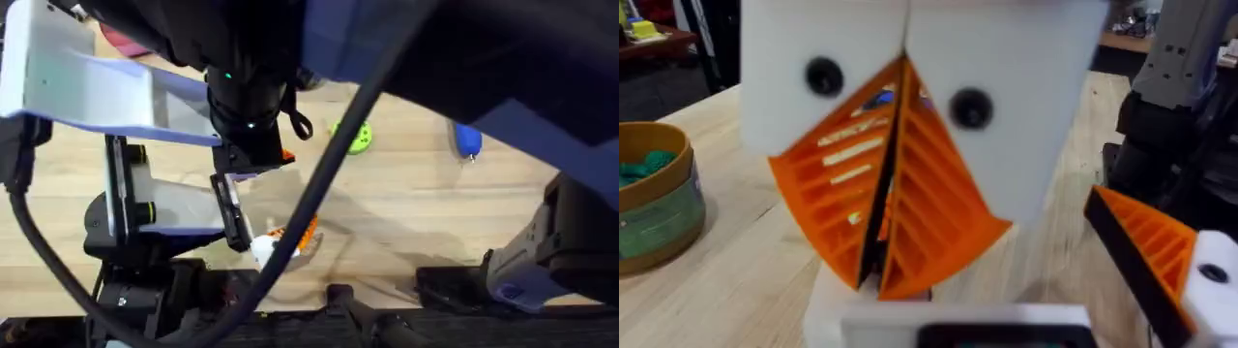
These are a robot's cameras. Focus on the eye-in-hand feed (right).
the black stand at (1170, 126) distance to camera = 38.1 centimeters
depth offset the surface at (1037, 273) relative to the surface at (933, 273) = 22.2 centimeters
range to the surface at (957, 92) = 10.1 centimeters
depth of the surface at (1175, 53) = 35.1 centimeters
the surface at (652, 99) range from camera = 270.2 centimeters
